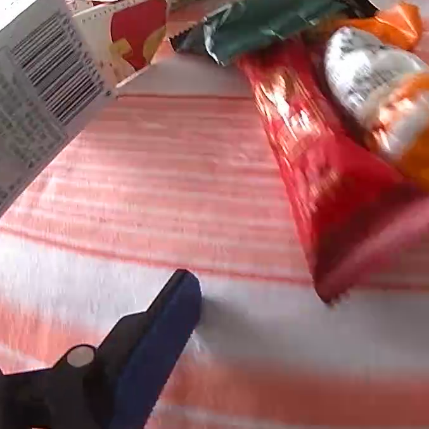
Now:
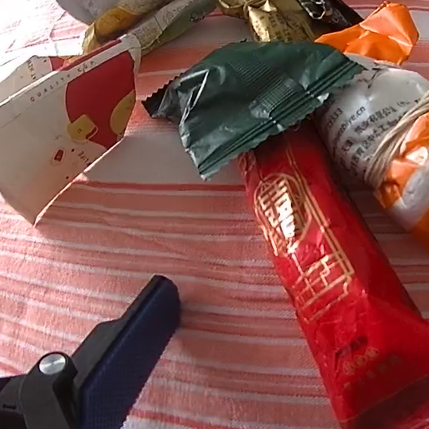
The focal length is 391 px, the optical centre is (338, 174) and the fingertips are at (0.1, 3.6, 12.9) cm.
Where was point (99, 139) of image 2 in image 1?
[132, 60]
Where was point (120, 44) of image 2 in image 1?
out of view
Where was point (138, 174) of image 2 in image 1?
[162, 88]
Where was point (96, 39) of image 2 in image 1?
out of view
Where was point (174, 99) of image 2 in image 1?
[198, 34]
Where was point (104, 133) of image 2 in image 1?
[137, 56]
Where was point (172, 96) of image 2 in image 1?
[197, 32]
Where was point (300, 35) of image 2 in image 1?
out of view
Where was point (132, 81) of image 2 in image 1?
[164, 20]
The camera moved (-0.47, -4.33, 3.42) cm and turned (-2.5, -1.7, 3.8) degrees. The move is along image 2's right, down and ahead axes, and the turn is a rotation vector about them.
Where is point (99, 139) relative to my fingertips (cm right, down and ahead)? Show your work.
In image 1: (132, 60)
Lens distortion: too large to triangulate
Depth by eye: about 13.6 cm
Right of the camera: about -9.6 cm
Down from the camera: about -1.4 cm
From the fingertips = (right, down, depth) - fingertips = (-9.6, -1.4, 13.6) - (0.1, 3.6, 12.9) = (-9.7, -5.0, 0.7) cm
Between the fingers? no
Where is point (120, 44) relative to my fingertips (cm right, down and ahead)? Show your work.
In image 1: out of view, so can't triangulate
Depth by eye: about 13.7 cm
Right of the camera: about -9.0 cm
Down from the camera: about -5.4 cm
From the fingertips = (right, down, depth) - fingertips = (-9.0, -5.4, 13.7) - (0.1, 3.6, 12.9) = (-9.1, -9.0, 0.8) cm
Between the fingers? no
